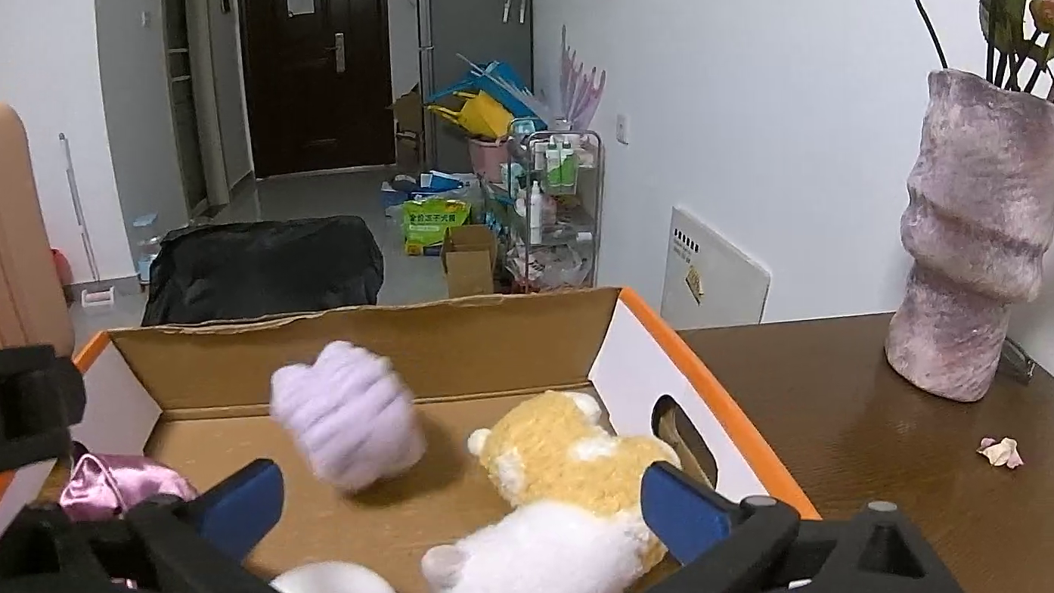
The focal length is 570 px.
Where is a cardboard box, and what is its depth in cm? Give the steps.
Position in the image: (469, 249)
Edge pixels: (442, 261), (494, 261)
Apparent size = 494 - 442 = 52 px
Actual size: about 18.5 cm
Distance = focal length * actual size / apparent size = 570 * 18.5 / 52 = 202.8 cm
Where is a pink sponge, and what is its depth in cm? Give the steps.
Position in the image: (347, 410)
Edge pixels: (301, 449), (400, 379)
Apparent size = sqrt((400 - 301)^2 + (449 - 379)^2) = 121 px
Actual size: about 5.9 cm
Distance = focal length * actual size / apparent size = 570 * 5.9 / 121 = 27.8 cm
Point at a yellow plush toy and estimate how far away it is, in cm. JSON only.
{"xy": [574, 543], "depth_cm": 19.0}
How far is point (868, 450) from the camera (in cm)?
28.7
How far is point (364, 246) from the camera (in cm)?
102.9
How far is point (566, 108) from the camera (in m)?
2.111
